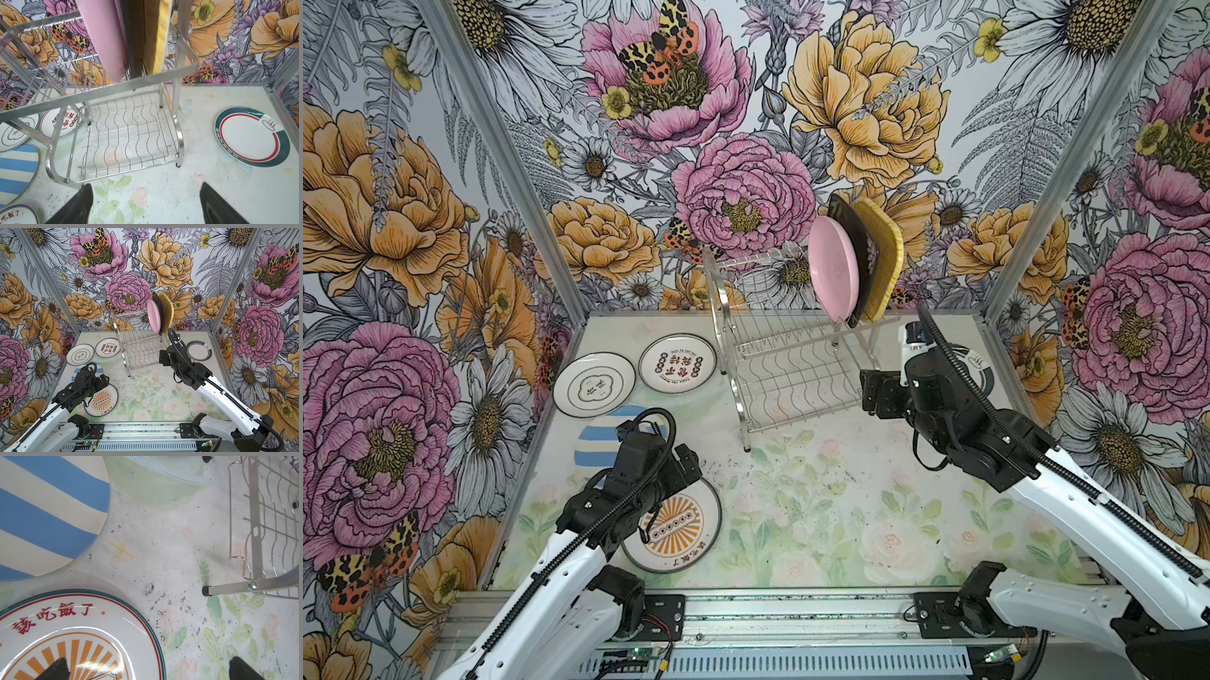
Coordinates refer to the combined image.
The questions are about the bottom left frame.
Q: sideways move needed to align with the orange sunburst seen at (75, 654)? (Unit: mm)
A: Roughly 81 mm to the left.
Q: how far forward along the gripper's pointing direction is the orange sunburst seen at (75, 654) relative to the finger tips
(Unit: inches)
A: 2.3 in along the approach axis.
